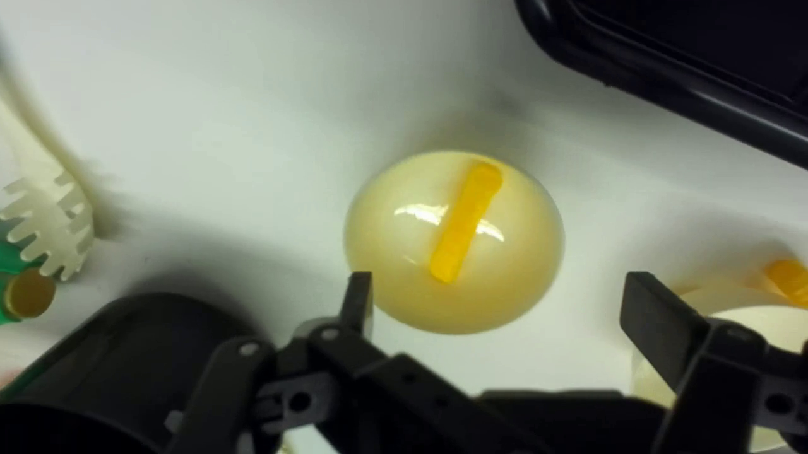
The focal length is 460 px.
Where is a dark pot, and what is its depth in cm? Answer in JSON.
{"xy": [170, 340], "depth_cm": 21.6}
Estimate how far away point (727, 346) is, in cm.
10.9
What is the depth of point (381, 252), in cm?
19.7
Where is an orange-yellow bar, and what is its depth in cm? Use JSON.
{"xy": [466, 224], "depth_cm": 19.1}
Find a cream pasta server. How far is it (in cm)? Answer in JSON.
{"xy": [56, 214], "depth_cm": 21.9}
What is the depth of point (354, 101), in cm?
18.6
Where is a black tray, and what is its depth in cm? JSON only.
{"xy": [663, 82], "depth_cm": 14.1}
